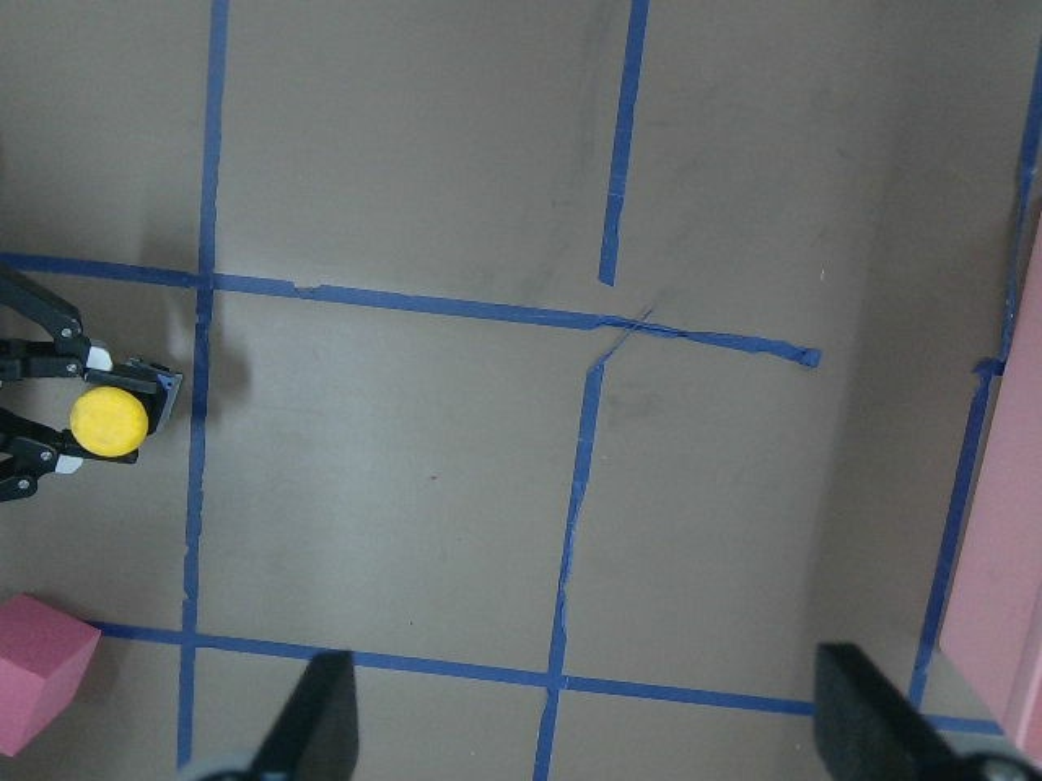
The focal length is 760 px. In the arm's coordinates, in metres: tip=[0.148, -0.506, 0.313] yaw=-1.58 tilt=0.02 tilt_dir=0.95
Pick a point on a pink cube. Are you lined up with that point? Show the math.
Pink cube: pixel (49, 646)
Going straight down, the gripper lands at: (555, 439)
Offset right in the image ≈ -0.316 m
Offset up in the image ≈ -0.120 m
Image right, in the arm's axes = (cos(yaw), sin(yaw)) = (cos(-1.58), sin(-1.58)) = (-0.009, -1.000)
Image up, in the arm's axes = (-sin(yaw), cos(yaw)) = (1.000, -0.009)
Move = offset right × image right + offset up × image up = -0.316 × (-0.009, -1.000) + (-0.120) × (1.000, -0.009) = (-0.117, 0.317) m
Goal = tip + move = (0.148, -0.506) + (-0.117, 0.317) = (0.031, -0.189) m
Distance to move = √((-0.117)² + 0.317²) = 0.338 m
Lined up (within 0.02 m)? 0.338 ≥ 0.02, so no
